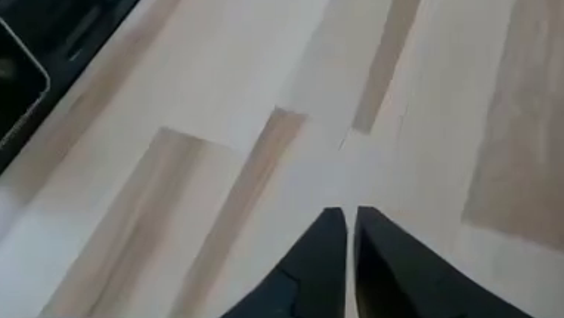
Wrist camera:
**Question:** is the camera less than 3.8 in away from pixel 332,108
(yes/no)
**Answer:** No

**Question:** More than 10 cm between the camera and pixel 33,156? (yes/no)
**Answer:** Yes

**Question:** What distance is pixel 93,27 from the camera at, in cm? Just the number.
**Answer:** 25.2

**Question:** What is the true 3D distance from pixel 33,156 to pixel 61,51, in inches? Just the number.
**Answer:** 2.1

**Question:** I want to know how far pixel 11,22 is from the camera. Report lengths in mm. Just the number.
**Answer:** 205

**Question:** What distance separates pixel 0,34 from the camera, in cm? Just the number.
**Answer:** 19.4

